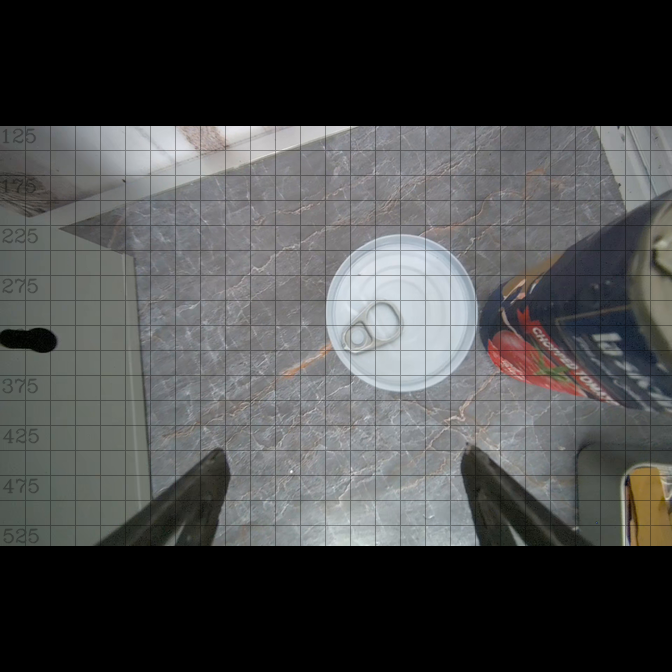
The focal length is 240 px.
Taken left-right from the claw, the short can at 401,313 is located 0.033 meters right.
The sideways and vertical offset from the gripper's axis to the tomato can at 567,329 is 0.091 meters right and 0.044 meters up.
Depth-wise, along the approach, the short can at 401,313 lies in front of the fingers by 0.057 meters.
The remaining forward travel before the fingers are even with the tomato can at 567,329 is 0.023 meters.
